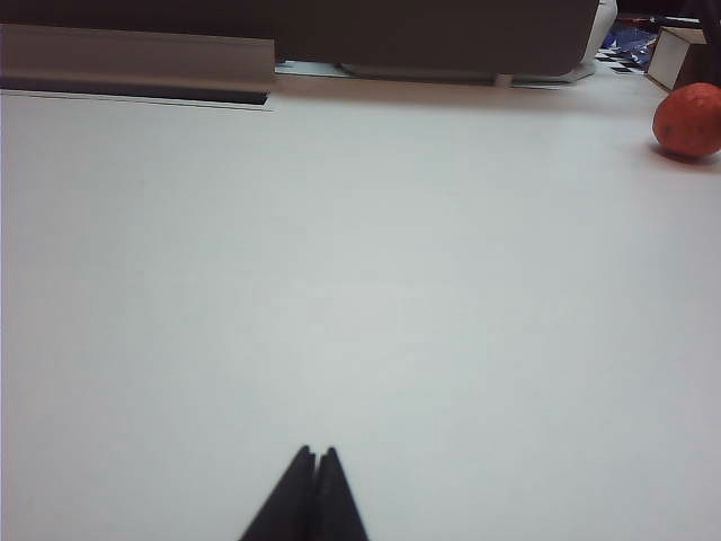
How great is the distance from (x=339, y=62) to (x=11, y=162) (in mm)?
411

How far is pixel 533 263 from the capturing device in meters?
0.374

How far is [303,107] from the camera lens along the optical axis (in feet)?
2.021

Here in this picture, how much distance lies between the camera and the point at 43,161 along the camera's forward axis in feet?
1.517

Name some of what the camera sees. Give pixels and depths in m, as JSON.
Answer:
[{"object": "small box", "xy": [681, 55], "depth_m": 0.751}]

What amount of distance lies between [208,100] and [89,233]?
30.2 cm

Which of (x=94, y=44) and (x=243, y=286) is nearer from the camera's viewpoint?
(x=243, y=286)

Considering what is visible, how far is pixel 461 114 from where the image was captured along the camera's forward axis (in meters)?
0.628

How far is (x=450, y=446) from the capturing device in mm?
243

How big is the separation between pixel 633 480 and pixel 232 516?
178 millimetres

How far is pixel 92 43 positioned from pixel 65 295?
49.3 cm

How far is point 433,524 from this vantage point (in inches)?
8.39

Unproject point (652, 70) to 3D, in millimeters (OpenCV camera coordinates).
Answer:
(454, -315, 818)

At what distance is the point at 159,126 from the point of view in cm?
54.3

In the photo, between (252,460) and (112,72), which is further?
(112,72)

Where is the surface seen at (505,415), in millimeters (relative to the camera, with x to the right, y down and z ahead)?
(70, 74, 261)

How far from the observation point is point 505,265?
369mm

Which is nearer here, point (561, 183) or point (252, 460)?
point (252, 460)
